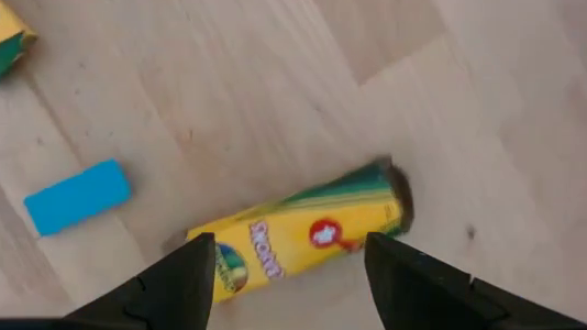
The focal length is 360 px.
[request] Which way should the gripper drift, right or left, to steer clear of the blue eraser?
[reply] Right
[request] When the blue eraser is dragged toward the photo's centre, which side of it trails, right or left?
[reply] Left
